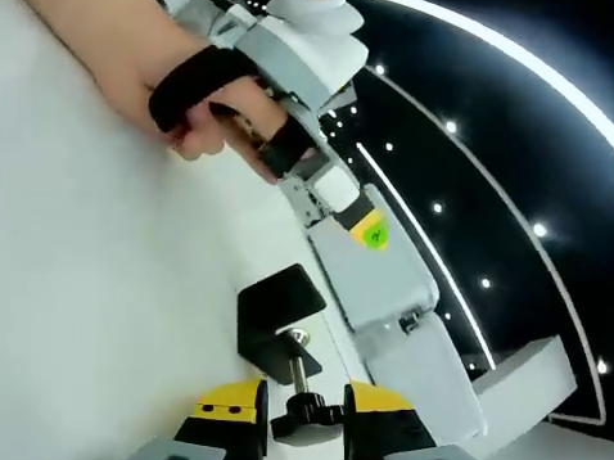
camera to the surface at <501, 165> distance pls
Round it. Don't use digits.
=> two hundred forty-four centimetres
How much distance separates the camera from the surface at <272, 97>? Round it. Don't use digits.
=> fourteen centimetres
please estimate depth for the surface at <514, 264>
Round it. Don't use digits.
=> two hundred eighty-six centimetres
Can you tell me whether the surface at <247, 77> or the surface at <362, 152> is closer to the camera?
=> the surface at <247, 77>
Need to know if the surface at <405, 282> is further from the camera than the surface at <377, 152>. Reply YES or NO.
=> NO
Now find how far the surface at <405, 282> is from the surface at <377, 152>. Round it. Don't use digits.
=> four hundred sixty-two centimetres
